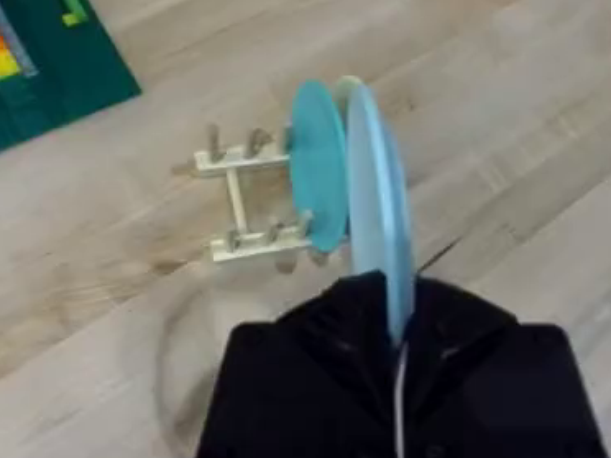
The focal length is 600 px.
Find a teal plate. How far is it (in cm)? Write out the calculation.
Location: (316, 166)
Edge pixels: (312, 81), (321, 251)
Size in pixels = √((321 − 312)² + (251 − 81)²) = 170 px
Real size ≈ 11.4 cm
Distance from the camera = focal length × real size / size in pixels = 600 × 11.4 / 170 = 40.2 cm
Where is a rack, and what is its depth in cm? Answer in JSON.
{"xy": [240, 199], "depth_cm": 44.4}
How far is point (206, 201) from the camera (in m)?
0.45
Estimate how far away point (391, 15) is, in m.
0.53
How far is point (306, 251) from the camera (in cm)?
45.6
